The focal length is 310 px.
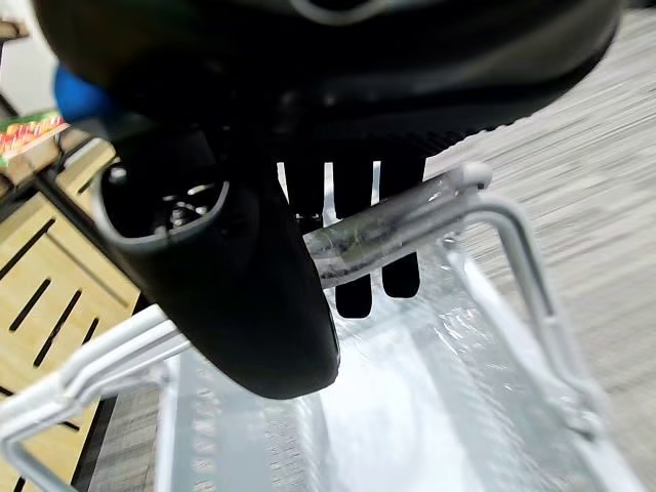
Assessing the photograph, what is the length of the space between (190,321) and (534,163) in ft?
4.449

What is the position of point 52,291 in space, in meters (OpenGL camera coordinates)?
(-0.799, -0.106, -0.895)

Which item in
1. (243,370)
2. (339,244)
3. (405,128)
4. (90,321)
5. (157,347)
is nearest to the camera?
(405,128)

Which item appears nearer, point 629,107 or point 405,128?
point 405,128

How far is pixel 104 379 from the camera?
133 mm

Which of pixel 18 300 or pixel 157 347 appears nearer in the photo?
pixel 157 347

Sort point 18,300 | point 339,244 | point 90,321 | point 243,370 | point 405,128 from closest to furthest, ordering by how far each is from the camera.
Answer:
point 405,128 < point 243,370 < point 339,244 < point 18,300 < point 90,321

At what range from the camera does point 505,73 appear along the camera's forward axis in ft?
0.162

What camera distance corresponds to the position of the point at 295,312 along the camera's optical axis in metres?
0.071

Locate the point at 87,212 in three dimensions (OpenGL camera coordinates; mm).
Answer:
(-894, 160, -1153)

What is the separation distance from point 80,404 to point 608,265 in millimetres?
950

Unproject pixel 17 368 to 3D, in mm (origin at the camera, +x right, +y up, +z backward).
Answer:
(-739, -271, -726)

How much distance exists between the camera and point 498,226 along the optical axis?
122 mm

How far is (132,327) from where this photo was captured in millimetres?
127

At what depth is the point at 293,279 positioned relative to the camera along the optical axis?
0.221ft

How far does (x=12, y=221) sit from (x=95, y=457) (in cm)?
68.5

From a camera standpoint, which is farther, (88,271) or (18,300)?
(88,271)

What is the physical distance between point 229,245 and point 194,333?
0.026m

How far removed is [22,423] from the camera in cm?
14.1

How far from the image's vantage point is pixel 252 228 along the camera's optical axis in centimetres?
5.7

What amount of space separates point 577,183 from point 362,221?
3.813 feet

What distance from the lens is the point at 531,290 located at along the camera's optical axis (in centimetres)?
13.4

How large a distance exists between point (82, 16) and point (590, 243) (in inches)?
39.90
